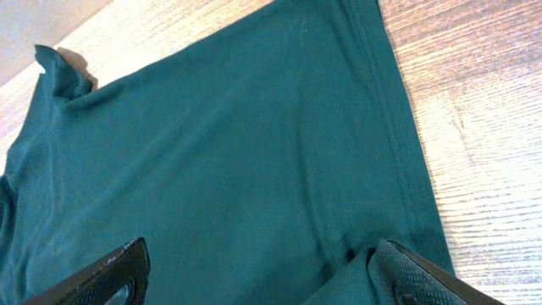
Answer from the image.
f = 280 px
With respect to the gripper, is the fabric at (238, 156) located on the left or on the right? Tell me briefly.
Left!
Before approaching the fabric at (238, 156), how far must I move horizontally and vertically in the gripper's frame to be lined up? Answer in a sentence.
It's 2.9 centimetres left and 3.9 centimetres down.
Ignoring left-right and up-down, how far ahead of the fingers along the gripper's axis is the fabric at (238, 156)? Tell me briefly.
Looks like 15.8 centimetres.
